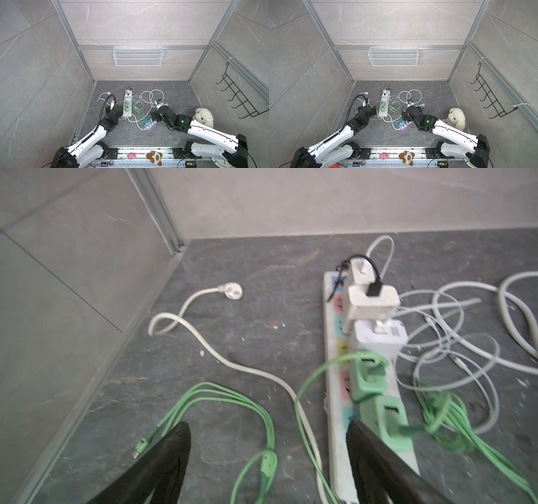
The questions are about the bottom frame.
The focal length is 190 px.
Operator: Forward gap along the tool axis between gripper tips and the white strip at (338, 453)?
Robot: 0.05 meters
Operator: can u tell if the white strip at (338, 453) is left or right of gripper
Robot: right
